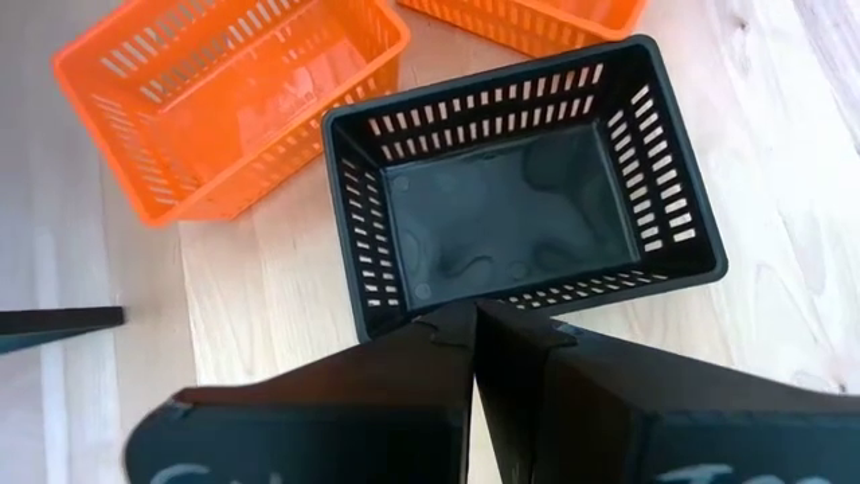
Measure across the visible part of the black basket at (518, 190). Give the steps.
Actual size ≈ 15.3 cm
Edges: (340, 237), (692, 154)
Apparent size = √((692 − 340)² + (237 − 154)²) = 362 px
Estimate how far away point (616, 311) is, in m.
0.227
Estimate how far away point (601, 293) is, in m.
0.178
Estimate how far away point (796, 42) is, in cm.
24.2
